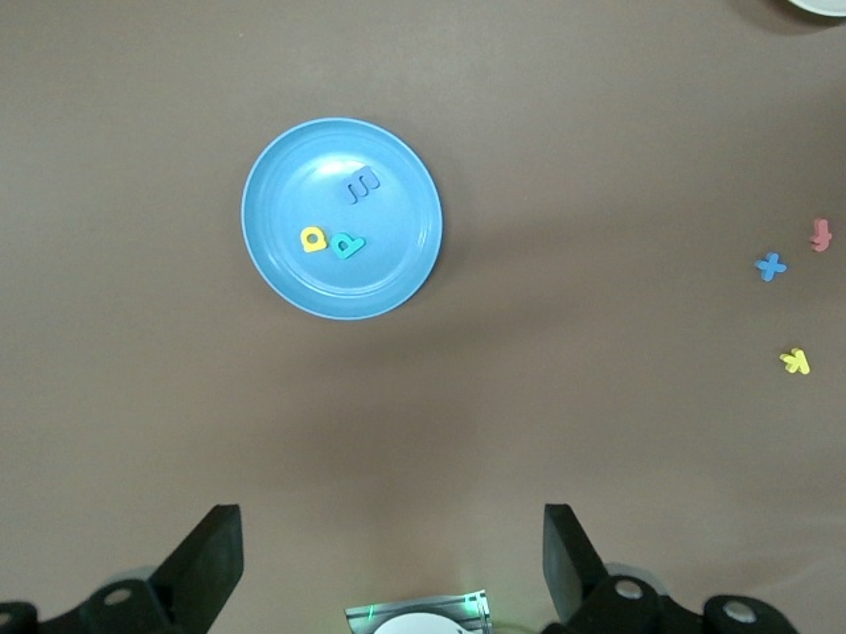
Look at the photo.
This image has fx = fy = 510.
1. is the plate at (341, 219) left of the jaws
yes
2. how much further forward from the jaw tips to the plate
(in metres)
0.368 metres
3. How much up-down offset separates the plate from the TCP's approach line in the tool frame (metres)?
up 0.135 metres
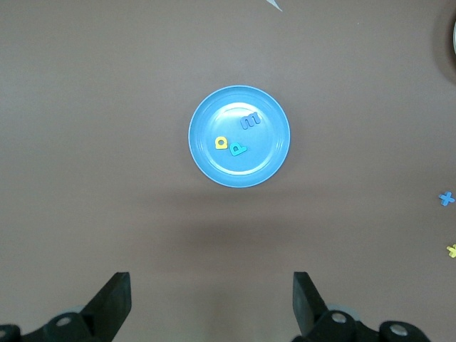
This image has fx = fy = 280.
4. how much further forward from the jaw tips to the blue plate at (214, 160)
(in metres)
0.402 metres
5. How much up-down offset separates the blue plate from the TCP's approach line in the tool frame (metres)?
up 0.054 metres
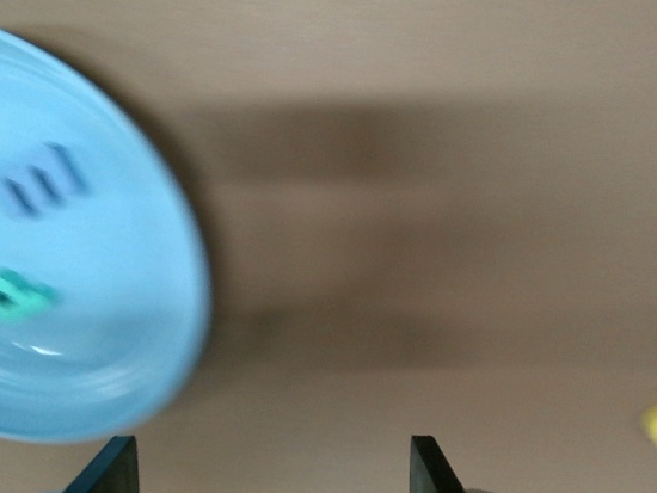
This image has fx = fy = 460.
6. how much further forward from the jaw tips to the blue plate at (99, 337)
(in metres)
0.070 metres
7. How much up-down offset separates the blue plate from the TCP's approach line in the tool frame (metres)?
up 0.023 metres
